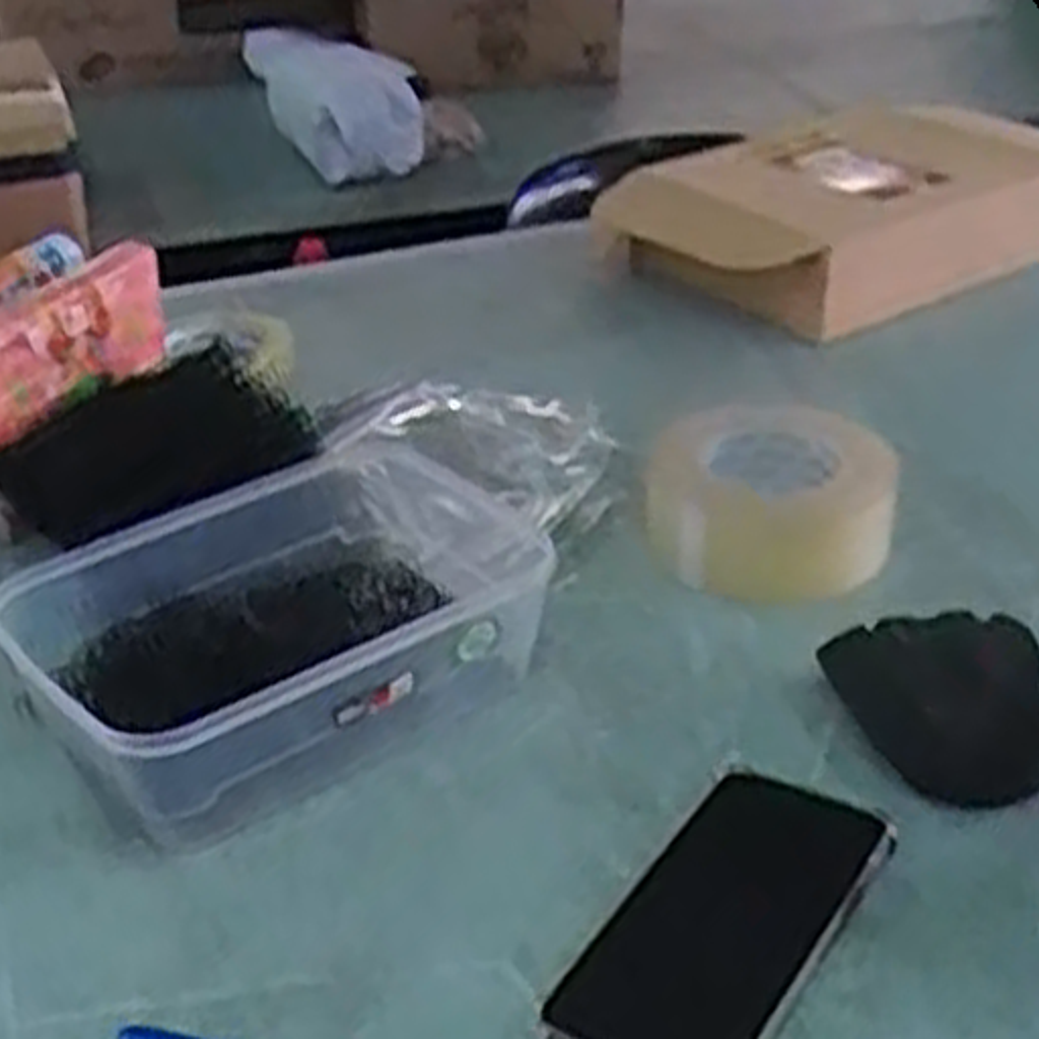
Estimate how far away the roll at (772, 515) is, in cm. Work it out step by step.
Edges: (644, 502), (897, 502)
Physical size: about 14.0 cm
Apparent size = 897 - 644 = 253 px
Focal length: about 1610 px
Depth = focal length * physical size / apparent size = 1610 * 14.0 / 253 = 89.1 cm
